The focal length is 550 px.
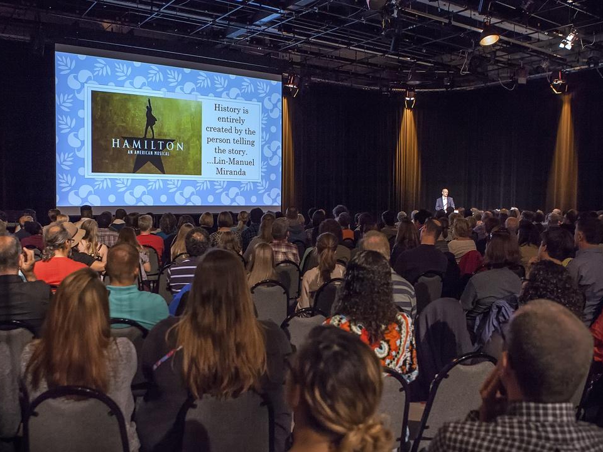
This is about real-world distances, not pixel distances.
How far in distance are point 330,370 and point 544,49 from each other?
16807mm

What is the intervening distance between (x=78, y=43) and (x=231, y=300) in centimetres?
957

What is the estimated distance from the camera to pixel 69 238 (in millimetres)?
5004

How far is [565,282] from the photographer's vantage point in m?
2.88

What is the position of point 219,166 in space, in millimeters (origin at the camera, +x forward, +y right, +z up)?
(12337, -1846, 1335)

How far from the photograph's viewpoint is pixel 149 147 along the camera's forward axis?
446 inches

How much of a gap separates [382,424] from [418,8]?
12299mm

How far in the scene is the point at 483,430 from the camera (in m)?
1.31

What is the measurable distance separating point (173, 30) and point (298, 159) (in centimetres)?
513

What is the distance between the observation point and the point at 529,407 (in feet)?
4.38

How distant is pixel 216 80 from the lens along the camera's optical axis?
12.1 metres

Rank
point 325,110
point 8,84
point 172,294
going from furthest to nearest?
1. point 325,110
2. point 8,84
3. point 172,294

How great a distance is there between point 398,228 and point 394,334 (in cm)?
370

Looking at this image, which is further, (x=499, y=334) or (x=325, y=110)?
(x=325, y=110)

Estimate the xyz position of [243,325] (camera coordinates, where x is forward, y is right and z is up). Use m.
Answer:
(2.21, -0.23, -0.40)

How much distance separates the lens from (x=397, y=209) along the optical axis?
723 inches

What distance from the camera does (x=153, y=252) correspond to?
6270 mm

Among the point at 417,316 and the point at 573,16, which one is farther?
the point at 573,16

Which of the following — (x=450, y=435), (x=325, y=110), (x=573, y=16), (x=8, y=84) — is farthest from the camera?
(x=325, y=110)

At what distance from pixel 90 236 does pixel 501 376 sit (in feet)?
16.0

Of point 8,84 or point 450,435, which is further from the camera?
point 8,84

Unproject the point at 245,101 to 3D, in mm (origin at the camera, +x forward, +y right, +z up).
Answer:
(12686, -1286, 2875)

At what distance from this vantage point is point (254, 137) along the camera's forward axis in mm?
12843
